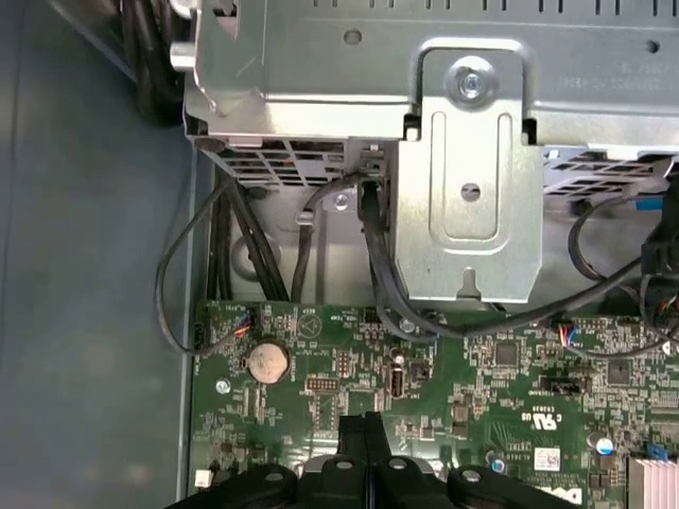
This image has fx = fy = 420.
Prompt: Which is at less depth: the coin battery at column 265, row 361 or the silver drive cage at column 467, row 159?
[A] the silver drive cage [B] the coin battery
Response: A

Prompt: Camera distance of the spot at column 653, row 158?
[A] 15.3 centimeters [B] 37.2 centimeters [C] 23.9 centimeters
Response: A

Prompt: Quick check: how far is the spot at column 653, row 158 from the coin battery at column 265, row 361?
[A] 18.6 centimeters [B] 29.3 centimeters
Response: A

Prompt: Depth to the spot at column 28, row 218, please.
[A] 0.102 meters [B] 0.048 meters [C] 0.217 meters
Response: A

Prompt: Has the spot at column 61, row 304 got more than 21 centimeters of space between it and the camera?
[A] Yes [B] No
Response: B

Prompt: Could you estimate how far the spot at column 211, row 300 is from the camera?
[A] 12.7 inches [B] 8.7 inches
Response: B

